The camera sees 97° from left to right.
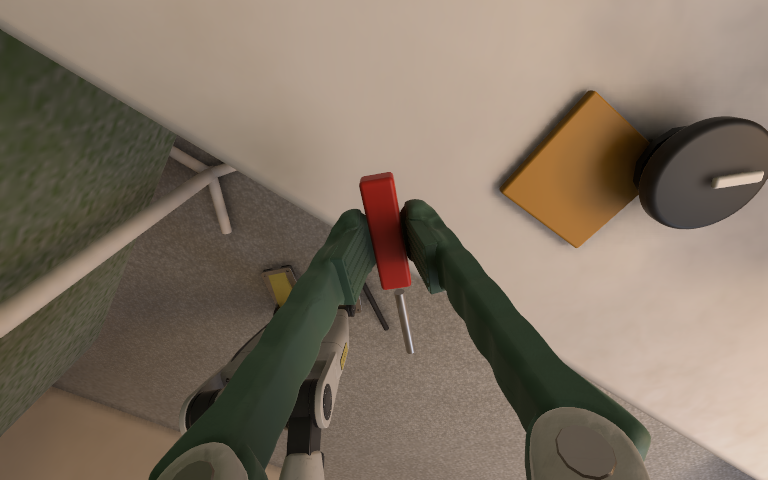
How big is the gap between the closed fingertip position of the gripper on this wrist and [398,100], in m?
0.093

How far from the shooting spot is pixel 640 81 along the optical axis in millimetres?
208

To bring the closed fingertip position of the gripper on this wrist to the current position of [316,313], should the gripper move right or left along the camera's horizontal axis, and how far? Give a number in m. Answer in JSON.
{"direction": "left", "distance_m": 0.027}

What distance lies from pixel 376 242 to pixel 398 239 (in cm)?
1.1

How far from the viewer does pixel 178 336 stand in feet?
4.264

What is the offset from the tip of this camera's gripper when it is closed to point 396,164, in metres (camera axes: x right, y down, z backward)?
(0.007, -0.048, -0.058)

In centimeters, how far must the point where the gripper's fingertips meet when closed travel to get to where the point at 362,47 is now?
11.3

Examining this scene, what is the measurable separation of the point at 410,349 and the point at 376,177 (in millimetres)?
111

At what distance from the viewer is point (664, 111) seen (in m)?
0.216

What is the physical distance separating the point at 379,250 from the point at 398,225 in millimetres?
16

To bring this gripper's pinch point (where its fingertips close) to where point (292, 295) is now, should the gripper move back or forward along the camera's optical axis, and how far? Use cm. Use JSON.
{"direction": "back", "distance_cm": 5.2}

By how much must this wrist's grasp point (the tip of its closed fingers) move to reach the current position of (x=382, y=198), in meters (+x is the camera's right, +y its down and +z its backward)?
(-0.003, -0.015, 0.021)

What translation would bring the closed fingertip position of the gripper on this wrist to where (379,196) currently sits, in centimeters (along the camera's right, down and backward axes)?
(-0.4, -1.6, 2.1)

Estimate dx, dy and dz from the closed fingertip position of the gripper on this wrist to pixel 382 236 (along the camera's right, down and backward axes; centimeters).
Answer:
(-0.3, 0.2, 1.2)

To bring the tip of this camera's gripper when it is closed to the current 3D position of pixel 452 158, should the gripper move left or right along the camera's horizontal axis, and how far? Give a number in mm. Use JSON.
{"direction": "right", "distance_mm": 45}

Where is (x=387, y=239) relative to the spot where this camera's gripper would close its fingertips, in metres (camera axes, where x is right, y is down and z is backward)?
(0.000, 0.003, 0.011)

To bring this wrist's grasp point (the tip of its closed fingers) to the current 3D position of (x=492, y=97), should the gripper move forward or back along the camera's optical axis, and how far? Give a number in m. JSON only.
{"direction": "forward", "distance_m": 0.037}

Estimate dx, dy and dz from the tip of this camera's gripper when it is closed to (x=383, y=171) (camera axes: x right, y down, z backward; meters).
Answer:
(-0.002, -0.044, -0.060)

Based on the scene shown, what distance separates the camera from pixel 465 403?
1.477m

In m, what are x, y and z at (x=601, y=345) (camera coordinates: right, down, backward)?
(0.202, 0.098, -0.316)
